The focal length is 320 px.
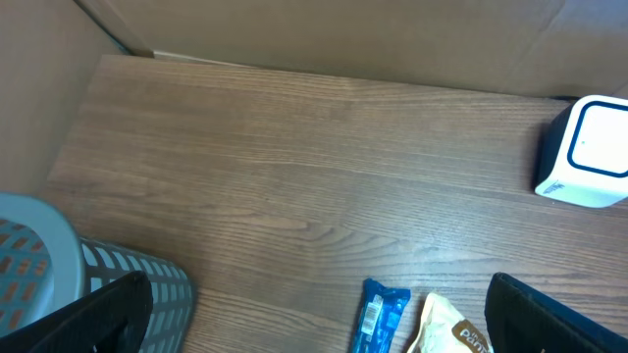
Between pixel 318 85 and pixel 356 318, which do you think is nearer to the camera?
pixel 356 318

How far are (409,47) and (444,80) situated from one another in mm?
93

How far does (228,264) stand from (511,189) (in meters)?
0.427

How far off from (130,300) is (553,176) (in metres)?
0.478

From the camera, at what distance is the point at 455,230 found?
0.448 metres

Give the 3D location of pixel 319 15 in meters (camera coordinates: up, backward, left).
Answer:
(0.232, -0.453, -0.006)

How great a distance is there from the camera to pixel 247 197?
502 mm

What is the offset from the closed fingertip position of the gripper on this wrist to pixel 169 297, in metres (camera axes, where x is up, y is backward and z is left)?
(-0.109, -0.281, 0.173)

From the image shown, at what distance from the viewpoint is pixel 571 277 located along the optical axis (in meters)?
0.412

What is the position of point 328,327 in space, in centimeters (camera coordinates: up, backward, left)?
(-20.4, -43.0, -1.7)

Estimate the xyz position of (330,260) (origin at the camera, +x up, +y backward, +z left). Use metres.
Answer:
(-0.118, -0.457, -0.021)

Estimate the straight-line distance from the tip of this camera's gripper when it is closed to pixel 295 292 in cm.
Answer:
37.7

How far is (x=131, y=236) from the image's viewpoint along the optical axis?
0.506 meters

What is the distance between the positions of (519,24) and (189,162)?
511mm

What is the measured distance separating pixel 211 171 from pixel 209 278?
170 mm

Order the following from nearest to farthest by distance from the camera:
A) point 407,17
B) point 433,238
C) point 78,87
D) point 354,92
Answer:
point 407,17 < point 433,238 < point 354,92 < point 78,87

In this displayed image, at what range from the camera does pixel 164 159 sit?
0.542 meters

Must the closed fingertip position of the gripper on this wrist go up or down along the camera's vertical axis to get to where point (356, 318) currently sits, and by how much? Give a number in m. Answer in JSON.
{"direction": "down", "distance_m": 0.156}

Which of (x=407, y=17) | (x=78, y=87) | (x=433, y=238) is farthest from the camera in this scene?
(x=78, y=87)

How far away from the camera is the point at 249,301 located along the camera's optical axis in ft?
1.487

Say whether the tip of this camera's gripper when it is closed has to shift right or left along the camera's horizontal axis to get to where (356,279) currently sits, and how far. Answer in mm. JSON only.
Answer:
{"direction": "right", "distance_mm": 59}

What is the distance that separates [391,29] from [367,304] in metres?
0.376

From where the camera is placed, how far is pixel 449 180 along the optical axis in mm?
471

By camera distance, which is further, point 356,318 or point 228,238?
point 228,238

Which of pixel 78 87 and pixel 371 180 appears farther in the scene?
pixel 78 87

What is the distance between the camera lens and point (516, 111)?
1.608 ft

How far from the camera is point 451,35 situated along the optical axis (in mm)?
431
